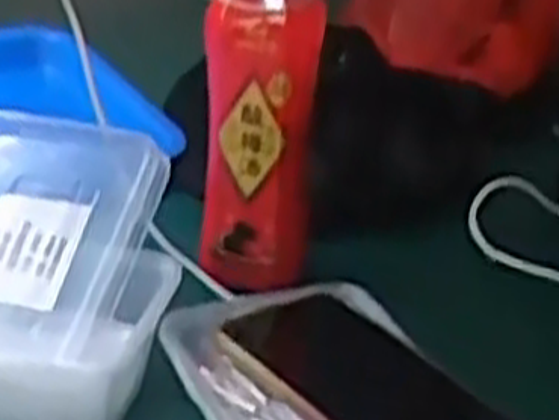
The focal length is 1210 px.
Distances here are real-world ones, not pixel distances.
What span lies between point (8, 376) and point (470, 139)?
55.2cm

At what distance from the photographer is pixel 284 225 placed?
2.389 feet

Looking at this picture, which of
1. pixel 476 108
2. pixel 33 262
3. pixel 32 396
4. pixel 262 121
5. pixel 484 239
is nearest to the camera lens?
pixel 32 396

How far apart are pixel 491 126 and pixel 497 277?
0.284 metres

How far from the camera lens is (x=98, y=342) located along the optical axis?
1.995 ft

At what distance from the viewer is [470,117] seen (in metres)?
1.004

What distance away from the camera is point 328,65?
3.200ft

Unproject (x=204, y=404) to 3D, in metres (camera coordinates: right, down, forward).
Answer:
(-0.036, 0.092, 0.570)

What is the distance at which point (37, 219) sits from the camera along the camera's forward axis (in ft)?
2.061

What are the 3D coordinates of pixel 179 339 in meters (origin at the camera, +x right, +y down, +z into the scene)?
(-0.052, 0.067, 0.621)

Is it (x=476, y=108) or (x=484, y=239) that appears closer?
(x=484, y=239)

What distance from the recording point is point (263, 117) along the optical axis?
26.89 inches

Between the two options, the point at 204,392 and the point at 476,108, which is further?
the point at 476,108

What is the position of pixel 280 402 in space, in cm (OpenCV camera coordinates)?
(0.0, 9.0, 55.9)

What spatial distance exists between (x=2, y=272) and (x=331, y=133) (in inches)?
16.08

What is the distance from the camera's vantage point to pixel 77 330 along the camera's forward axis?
61.7 centimetres

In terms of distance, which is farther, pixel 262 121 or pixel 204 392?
pixel 262 121

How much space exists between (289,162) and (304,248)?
73 millimetres

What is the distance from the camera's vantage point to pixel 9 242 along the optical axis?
62.2 cm

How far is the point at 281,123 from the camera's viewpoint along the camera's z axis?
0.686 meters

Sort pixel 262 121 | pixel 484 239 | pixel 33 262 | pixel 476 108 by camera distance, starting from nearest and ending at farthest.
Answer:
pixel 33 262, pixel 262 121, pixel 484 239, pixel 476 108

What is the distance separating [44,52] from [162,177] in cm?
39.5

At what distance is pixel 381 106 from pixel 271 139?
0.310 metres
